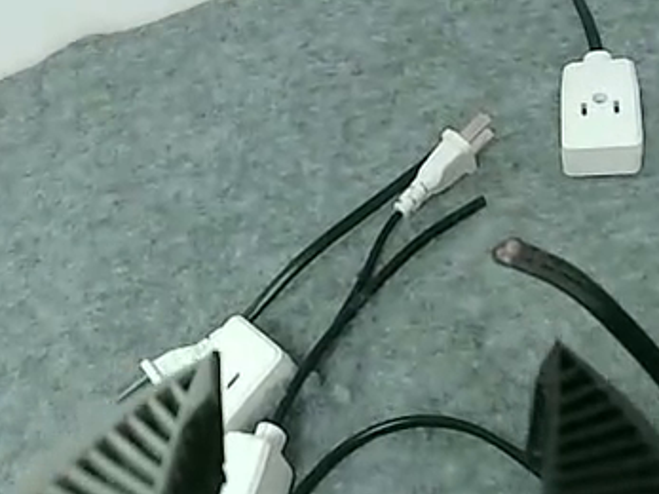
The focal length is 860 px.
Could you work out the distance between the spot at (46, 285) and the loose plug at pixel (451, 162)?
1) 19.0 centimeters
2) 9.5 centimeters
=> 1
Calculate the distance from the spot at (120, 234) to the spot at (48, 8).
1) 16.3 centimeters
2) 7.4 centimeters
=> 1
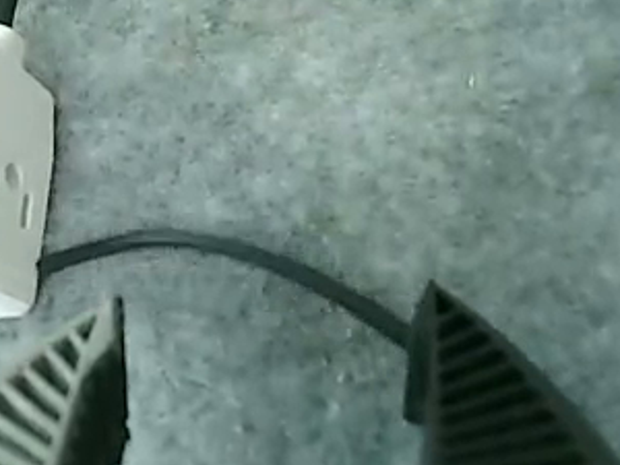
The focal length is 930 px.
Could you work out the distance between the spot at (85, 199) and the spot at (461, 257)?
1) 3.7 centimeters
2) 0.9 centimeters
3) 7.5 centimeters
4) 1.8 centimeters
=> 3
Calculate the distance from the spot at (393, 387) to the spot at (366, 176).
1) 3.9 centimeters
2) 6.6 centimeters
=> 1
